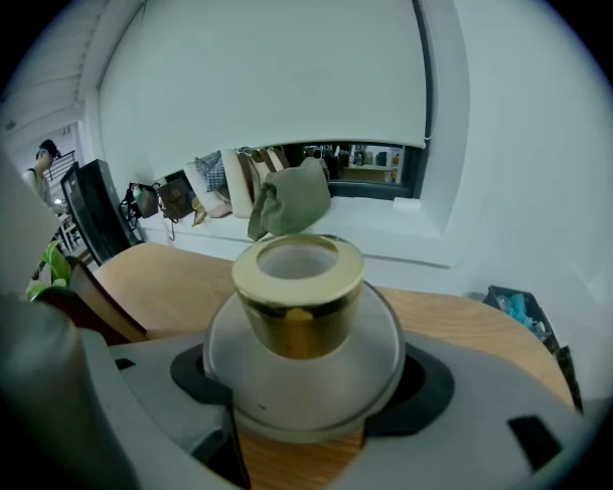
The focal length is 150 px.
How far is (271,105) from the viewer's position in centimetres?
44.8

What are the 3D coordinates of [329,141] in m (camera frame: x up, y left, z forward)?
(0.379, -0.083, 0.490)

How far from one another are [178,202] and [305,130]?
71.6 centimetres

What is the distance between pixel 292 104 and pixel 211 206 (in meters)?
0.49

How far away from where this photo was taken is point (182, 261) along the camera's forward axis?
0.795 ft

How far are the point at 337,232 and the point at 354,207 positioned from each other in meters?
0.17

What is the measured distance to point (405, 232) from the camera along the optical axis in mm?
386

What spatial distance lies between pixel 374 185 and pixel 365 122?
1.033 feet

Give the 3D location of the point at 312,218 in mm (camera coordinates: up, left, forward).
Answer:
(78, -18, 448)

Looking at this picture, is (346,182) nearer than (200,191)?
No

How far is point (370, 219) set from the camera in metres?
0.47

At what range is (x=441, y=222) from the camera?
351 millimetres

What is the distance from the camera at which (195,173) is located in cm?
48.1

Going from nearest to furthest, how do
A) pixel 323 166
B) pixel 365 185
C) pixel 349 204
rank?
pixel 323 166 < pixel 349 204 < pixel 365 185

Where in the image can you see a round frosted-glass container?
[305,334]

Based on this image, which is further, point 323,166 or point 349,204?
point 349,204

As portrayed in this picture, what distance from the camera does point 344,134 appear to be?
452 millimetres

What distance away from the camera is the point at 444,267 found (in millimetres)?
388
